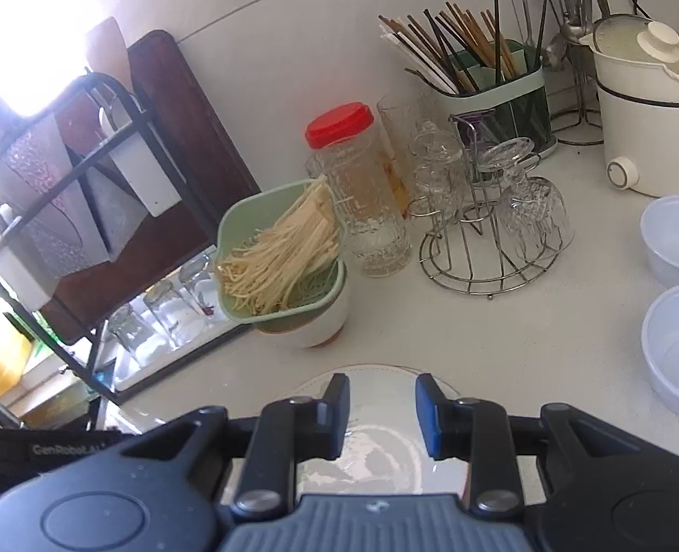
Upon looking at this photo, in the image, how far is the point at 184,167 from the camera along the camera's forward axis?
1.528ft

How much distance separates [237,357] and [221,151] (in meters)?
0.261

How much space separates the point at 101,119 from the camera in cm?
35.2

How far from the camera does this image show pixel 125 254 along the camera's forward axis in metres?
0.508

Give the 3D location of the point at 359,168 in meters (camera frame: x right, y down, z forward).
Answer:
(0.022, -0.126, 0.465)

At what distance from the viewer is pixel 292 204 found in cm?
42.0

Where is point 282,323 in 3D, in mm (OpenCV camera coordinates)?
(-55, 45, 387)

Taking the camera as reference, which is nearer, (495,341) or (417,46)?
(495,341)

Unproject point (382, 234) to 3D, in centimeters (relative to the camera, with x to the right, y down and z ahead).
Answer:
(4.8, -4.7, 45.5)

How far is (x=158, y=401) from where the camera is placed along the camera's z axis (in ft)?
1.619

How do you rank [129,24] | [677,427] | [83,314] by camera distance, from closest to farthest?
[677,427]
[129,24]
[83,314]

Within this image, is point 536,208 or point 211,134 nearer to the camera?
point 536,208

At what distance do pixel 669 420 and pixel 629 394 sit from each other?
4.3 centimetres

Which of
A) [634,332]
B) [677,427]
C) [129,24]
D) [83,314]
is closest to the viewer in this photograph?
[677,427]

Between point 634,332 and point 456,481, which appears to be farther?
point 634,332

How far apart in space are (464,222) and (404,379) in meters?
0.242

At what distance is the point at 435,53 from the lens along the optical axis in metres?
0.431

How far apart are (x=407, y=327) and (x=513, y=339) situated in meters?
0.113

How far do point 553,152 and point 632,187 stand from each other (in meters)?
0.161

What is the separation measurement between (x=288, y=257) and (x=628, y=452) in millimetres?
342

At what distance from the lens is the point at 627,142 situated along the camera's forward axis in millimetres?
373

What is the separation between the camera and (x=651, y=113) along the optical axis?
31.7 centimetres

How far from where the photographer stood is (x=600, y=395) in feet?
0.878
